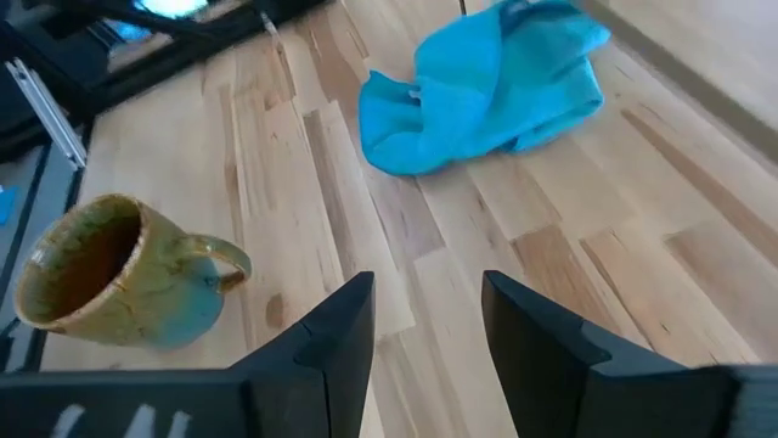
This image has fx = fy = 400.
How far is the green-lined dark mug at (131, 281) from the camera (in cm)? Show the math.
True size ≈ 9.3 cm
Opposite edges: (103, 343), (162, 217)
Apparent size = √((162 - 103)² + (343 - 217)²) = 139 px
Distance = focal length · true size / apparent size = 400 · 9.3 / 139 = 26.8 cm
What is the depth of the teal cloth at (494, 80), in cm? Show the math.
True size ≈ 20.7 cm
Opposite edges: (360, 111), (588, 59)
Apparent size = √((588 - 360)² + (111 - 59)²) = 234 px
Distance = focal length · true size / apparent size = 400 · 20.7 / 234 = 35.4 cm
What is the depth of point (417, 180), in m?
0.358
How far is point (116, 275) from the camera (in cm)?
32.2
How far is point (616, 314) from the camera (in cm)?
26.2
